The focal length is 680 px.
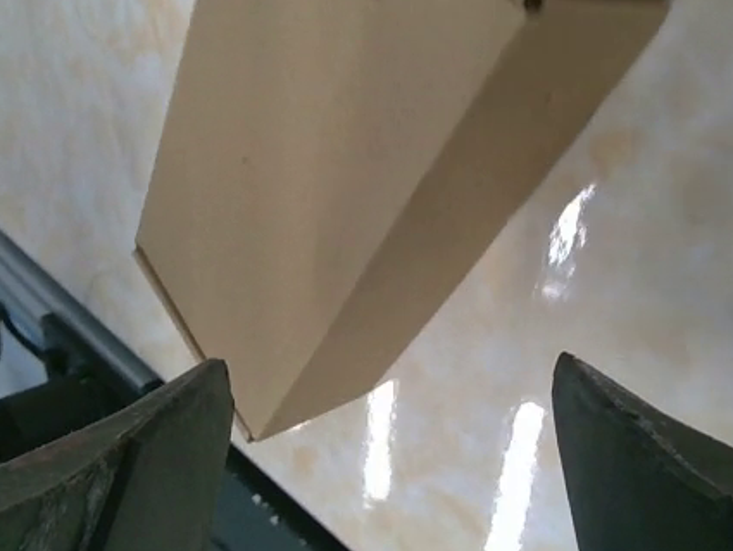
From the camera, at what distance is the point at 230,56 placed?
18.5 centimetres

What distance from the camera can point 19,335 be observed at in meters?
0.622

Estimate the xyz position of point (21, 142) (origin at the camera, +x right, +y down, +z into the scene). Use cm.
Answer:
(-24.4, -9.4, 49.2)

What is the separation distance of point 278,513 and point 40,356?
31.9cm

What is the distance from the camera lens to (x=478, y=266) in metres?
0.207

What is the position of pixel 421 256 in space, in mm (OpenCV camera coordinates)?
(15, -5, 179)

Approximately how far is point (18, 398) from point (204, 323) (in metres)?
0.276

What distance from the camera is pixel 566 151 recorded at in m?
0.173

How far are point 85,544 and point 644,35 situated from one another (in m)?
0.142

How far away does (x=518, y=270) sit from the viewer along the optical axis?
7.69 inches

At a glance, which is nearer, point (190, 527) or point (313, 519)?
point (190, 527)

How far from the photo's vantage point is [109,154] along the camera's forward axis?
0.387 meters

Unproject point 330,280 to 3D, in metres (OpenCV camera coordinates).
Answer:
(-0.009, 0.001, 0.179)

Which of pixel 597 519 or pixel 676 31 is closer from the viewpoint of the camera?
pixel 597 519

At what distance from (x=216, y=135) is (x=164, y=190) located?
0.146 feet

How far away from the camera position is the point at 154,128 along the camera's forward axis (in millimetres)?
338

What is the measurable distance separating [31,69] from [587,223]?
1.296 feet

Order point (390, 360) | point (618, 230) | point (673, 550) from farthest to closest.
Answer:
point (390, 360)
point (618, 230)
point (673, 550)

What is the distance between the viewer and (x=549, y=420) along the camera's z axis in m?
0.202

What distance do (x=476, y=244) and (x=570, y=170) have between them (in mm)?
35

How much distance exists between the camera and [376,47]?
143mm

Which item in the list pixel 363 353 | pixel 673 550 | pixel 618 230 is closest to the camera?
pixel 673 550
